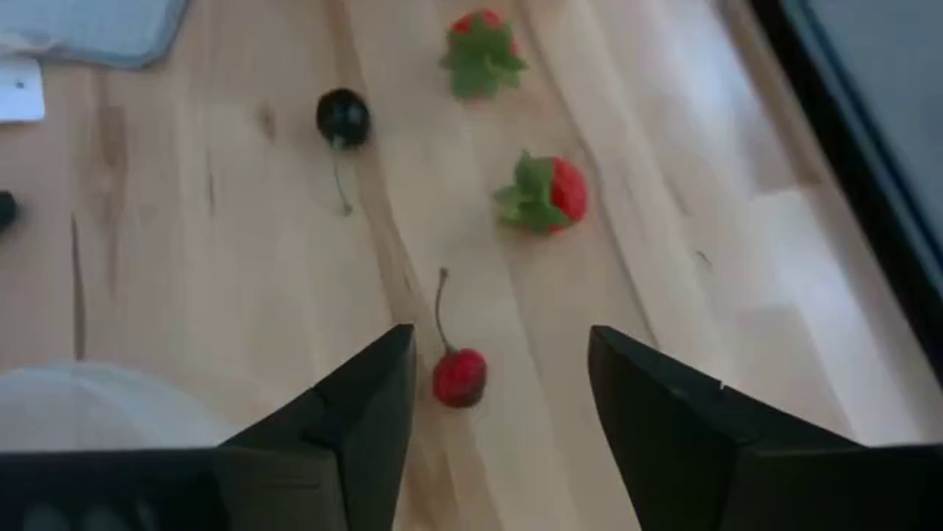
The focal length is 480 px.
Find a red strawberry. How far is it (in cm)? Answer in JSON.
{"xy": [541, 201], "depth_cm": 19.9}
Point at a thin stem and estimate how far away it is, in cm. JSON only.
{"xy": [444, 272], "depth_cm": 21.4}
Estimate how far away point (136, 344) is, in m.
0.190
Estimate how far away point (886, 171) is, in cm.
24.0
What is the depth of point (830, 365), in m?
0.222
